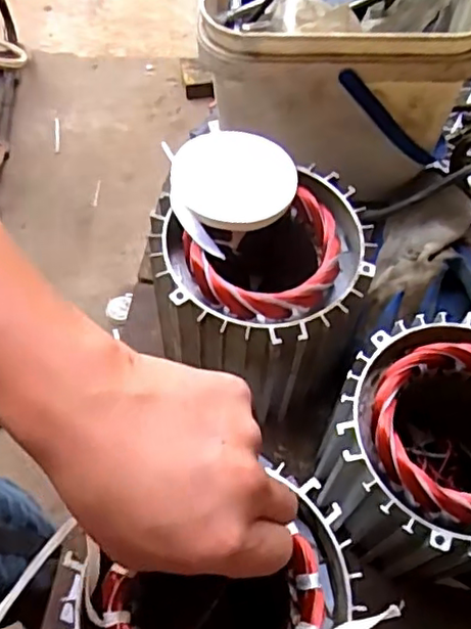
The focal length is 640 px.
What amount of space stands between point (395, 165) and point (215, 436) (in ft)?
1.168

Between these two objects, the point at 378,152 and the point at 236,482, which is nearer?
the point at 236,482

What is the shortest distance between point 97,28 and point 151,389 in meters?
2.422

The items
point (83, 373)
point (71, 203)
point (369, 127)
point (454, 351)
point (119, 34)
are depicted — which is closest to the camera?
point (83, 373)

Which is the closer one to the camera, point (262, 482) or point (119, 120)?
point (262, 482)

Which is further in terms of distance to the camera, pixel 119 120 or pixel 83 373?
pixel 119 120

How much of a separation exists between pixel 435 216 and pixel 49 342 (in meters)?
0.390

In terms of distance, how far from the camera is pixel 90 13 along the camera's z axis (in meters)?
2.411

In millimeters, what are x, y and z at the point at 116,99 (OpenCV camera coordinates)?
(-347, -630, 1849)

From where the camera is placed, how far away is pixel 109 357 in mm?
264

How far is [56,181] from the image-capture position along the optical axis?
1.696 meters

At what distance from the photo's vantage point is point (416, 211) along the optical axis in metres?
0.539

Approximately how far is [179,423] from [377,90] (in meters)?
0.307

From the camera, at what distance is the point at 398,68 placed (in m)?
0.427

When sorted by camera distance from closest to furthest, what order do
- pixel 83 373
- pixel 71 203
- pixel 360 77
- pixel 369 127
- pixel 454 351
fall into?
pixel 83 373 → pixel 454 351 → pixel 360 77 → pixel 369 127 → pixel 71 203

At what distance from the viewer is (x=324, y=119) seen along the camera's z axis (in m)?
0.483

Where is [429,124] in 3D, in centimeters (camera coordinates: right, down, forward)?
(15.4, -15.1, 49.2)

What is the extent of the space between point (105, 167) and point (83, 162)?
2.63 inches

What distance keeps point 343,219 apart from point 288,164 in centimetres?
5.4

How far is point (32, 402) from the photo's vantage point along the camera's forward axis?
0.248 meters

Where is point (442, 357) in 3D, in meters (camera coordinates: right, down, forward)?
(0.129, 0.026, 0.394)

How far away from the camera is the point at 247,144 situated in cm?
42.3

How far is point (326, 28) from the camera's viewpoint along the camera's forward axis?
1.370 feet
